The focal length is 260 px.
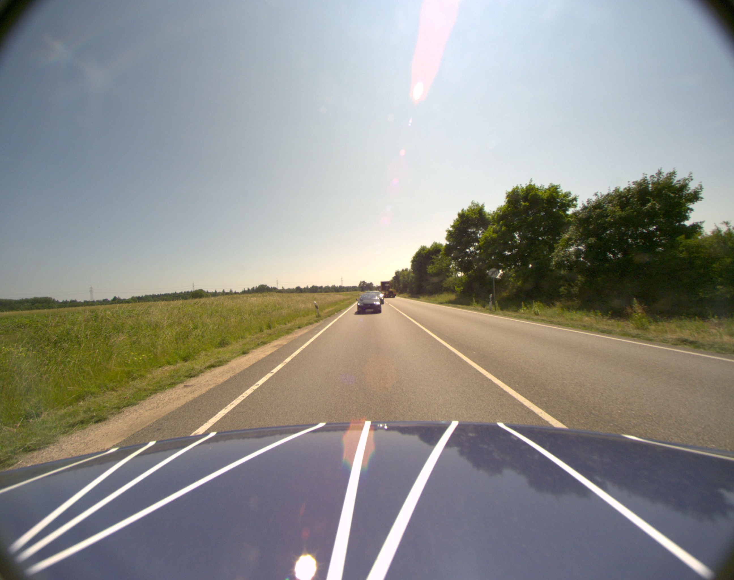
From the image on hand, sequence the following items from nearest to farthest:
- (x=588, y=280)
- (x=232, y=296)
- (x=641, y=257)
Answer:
(x=641, y=257) → (x=588, y=280) → (x=232, y=296)

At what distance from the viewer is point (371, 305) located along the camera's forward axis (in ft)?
58.3

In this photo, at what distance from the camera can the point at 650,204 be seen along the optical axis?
12458 mm

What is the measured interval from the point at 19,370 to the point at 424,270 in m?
47.5

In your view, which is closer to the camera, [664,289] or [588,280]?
[664,289]

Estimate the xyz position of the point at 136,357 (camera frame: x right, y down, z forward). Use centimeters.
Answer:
(-629, 176, 700)

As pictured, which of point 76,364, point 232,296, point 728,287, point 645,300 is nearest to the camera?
point 76,364

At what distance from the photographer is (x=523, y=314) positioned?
1489 cm

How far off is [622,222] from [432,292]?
102 feet

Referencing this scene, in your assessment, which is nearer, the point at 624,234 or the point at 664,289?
the point at 664,289

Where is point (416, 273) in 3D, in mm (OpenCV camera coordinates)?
(10688, -4261, 57255)

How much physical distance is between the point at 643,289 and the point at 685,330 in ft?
11.9

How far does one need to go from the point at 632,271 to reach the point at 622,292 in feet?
3.52

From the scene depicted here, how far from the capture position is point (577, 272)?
48.5ft

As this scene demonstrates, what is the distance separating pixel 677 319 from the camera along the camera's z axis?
972cm

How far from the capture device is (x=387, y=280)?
65258 mm

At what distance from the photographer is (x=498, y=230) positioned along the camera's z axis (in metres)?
21.9

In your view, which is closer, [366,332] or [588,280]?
[366,332]

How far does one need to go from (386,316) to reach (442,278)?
2903cm

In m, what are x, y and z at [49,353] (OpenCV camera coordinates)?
(-7.93, 1.50, 6.42)

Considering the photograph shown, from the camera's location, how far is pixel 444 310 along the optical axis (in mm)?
18702

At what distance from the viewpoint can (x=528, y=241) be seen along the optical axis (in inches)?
777

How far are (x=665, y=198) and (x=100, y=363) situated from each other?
2166 centimetres
